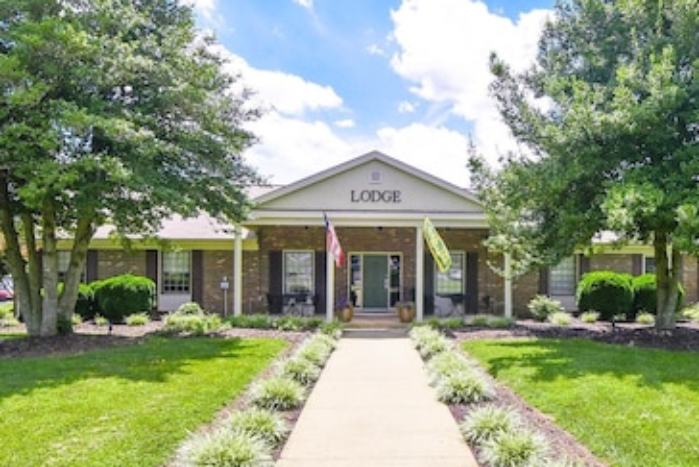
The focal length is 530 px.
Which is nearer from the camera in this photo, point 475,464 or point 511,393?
point 475,464

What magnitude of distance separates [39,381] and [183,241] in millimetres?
9882

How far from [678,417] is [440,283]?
12511 millimetres

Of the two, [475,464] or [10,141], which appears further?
[10,141]

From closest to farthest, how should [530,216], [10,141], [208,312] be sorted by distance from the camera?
[10,141] < [530,216] < [208,312]

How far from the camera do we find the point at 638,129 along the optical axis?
31.1 ft

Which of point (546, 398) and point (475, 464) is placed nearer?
point (475, 464)

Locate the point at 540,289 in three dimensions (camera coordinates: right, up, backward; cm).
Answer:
(667, -196, -1758)

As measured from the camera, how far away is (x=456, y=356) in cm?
931

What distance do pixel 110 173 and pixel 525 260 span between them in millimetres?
9169

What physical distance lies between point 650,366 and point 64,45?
1159 centimetres

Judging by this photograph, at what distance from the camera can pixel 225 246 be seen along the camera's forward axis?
18.3 metres

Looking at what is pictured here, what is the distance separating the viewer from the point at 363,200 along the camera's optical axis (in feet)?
54.0

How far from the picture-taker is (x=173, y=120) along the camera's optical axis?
12355mm

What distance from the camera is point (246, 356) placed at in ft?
34.8

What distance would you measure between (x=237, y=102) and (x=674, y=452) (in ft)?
38.3

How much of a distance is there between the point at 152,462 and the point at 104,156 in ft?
23.6

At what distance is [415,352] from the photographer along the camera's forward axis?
1133cm

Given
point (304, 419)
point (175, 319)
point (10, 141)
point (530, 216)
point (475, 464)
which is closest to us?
point (475, 464)

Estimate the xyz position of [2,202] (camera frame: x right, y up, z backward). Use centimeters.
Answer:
(-728, 59, -1240)

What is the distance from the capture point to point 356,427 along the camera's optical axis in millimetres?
6294

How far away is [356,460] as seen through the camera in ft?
17.2

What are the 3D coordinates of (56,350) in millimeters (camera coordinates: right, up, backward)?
(-5900, -2455, -11580)
